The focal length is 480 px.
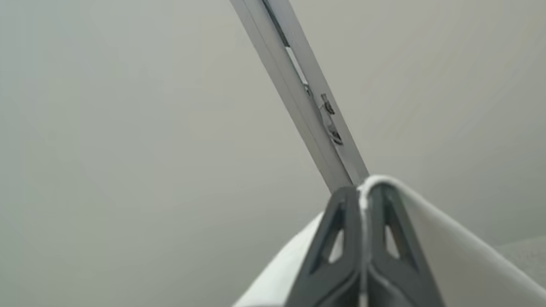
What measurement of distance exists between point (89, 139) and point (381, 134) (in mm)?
500

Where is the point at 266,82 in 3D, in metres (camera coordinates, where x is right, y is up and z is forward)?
(-0.008, 0.103, 0.713)

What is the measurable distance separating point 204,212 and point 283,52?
330mm

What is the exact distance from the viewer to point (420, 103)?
64.8cm

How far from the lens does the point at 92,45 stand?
792 mm

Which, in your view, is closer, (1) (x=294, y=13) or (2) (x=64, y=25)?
(1) (x=294, y=13)

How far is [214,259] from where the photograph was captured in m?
0.909

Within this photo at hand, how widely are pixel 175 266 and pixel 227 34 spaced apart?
46.8cm

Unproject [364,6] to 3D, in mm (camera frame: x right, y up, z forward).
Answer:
(118, 193, 620)

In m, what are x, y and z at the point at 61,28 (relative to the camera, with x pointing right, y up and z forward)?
(-0.316, 0.190, 0.797)

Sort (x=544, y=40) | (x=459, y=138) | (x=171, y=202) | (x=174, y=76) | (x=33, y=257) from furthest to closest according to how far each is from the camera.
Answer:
(x=33, y=257) → (x=171, y=202) → (x=174, y=76) → (x=459, y=138) → (x=544, y=40)

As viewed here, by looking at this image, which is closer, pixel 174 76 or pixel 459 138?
pixel 459 138

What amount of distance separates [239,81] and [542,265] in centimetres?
49.1

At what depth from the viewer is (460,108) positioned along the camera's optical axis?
627mm

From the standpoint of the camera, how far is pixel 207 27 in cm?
71.0

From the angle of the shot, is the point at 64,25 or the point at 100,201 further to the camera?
the point at 100,201

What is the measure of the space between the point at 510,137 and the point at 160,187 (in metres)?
0.579

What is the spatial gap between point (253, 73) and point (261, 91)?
28 mm

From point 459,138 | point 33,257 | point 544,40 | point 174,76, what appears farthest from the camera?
point 33,257

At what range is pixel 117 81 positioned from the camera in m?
0.807

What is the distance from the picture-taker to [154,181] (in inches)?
34.37

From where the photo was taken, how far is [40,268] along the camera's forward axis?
108.9 cm

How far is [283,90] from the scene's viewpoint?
0.714 metres
